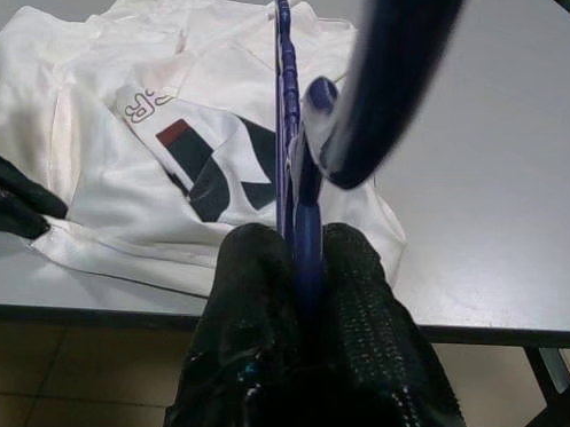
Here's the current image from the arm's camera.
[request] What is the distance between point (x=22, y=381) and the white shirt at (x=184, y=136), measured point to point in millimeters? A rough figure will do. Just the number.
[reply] 800
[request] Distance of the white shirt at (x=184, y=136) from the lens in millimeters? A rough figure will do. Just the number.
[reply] 270
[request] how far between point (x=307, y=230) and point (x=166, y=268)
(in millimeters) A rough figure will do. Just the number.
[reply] 179
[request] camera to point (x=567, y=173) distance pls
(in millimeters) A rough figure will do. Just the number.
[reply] 322
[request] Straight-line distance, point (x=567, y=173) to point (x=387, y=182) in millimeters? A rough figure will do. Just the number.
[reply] 127
